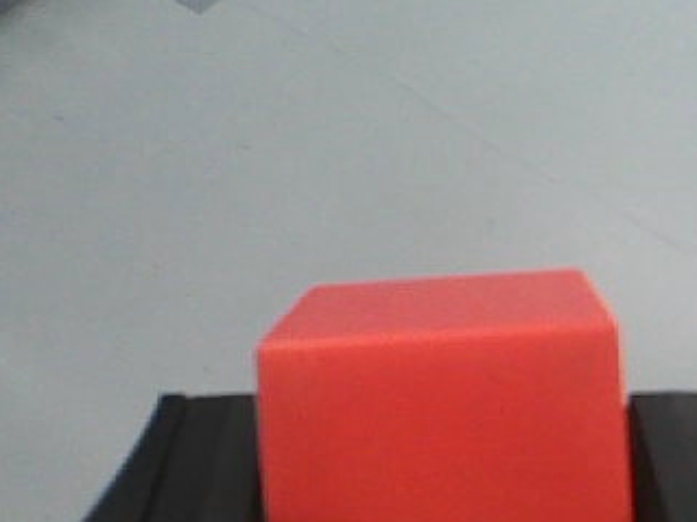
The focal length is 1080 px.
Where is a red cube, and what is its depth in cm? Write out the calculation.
Location: (451, 481)
Opposite edges: (262, 495), (630, 472)
Size in the image = √((630 - 262)² + (495 - 472)²) = 369 px
True size ≈ 3.7 cm
Distance from the camera = focal length · true size / size in the image = 1080 · 3.7 / 369 = 10.8 cm
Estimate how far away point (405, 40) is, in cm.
156.3
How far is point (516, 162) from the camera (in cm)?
146.3
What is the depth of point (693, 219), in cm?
145.3
